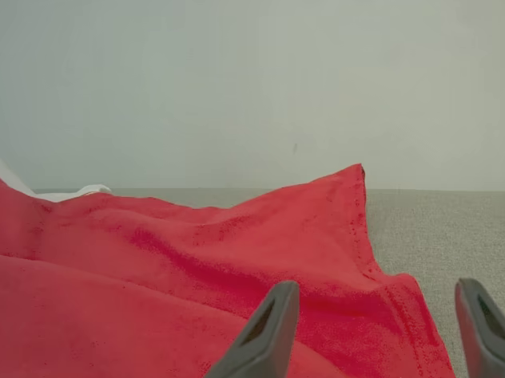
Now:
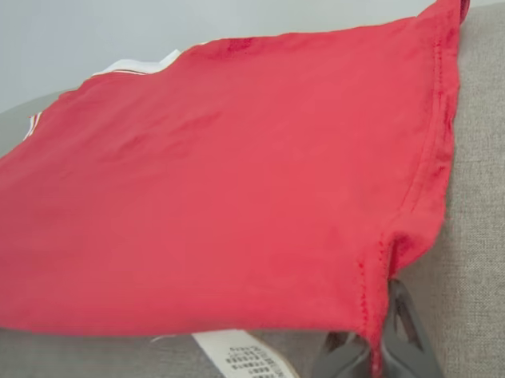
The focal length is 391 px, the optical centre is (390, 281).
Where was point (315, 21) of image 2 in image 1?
[248, 171]
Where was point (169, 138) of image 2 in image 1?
[98, 271]
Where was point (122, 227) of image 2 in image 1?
[34, 365]
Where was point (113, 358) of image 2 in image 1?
out of view
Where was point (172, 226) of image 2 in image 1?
[95, 369]
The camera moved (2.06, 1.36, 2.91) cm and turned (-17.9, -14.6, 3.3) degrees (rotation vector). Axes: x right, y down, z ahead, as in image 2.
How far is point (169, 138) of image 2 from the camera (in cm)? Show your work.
Match in image 1: (98, 271)
Lens distortion: small
With the camera's turn undone = (98, 271) rotated by (17.9, 14.6, -3.3) degrees = (218, 167)
Parallax in x = 218 - 169 = 49 px
Pixels from centre = 218 - 390 = -172 px
Depth = (focal length × move right - pixels from centre × move ahead) / parallax = (391 × 2.06 - (-172) × 2.91) / 49 = (805.46 - (-500.52)) / 49 = 1305.98 / 49 = 26.7 cm
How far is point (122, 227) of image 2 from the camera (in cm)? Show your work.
Match in image 1: (34, 365)
Lens distortion: too large to triangulate
Estimated depth ≈ 21.7 cm
